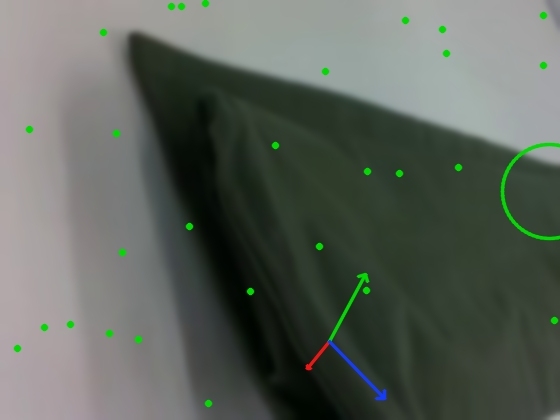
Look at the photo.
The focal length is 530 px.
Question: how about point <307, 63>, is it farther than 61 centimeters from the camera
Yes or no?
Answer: no

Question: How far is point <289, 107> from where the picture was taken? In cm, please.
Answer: It's roughly 33.0 centimeters from the lens.

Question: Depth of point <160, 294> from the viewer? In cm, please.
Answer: Around 22.2 centimeters.

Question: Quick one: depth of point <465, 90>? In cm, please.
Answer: It's about 52.9 centimeters away.

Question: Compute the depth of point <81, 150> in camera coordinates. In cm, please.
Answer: Estimated at 22.5 centimeters.

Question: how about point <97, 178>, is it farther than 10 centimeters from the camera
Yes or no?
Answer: yes

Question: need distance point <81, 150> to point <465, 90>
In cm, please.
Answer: Around 41.7 centimeters, point to point.

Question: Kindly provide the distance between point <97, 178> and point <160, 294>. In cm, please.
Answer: 5.5 centimeters or so.

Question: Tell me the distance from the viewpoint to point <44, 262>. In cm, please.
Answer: Point <44, 262> sits about 19.6 centimeters away.

